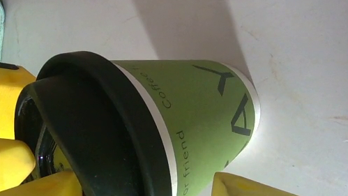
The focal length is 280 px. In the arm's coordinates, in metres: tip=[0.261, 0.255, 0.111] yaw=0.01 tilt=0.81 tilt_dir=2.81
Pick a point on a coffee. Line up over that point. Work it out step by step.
Coffee: pixel (202, 115)
Spot straight below the gripper: (148, 185)
Error right in the picture ~ -0.001 m
Error up in the picture ~ 0.017 m
Picture right, in the arm's axes = (cos(yaw), sin(yaw)) = (cos(0.01), sin(0.01)) = (1.000, 0.010)
Picture up, in the arm's axes = (-sin(yaw), cos(yaw)) = (-0.010, 1.000)
Move = error right * picture right + error up * picture up = -0.001 * (1.000, 0.010) + 0.017 * (-0.010, 1.000) = (-0.001, 0.017) m
Target = tip + move = (0.261, 0.255) + (-0.001, 0.017) = (0.260, 0.272) m
Distance to move = sqrt((-0.001)**2 + 0.017**2) = 0.017 m
Lined up already (within 0.02 m)? 0.017 < 0.02, so yes
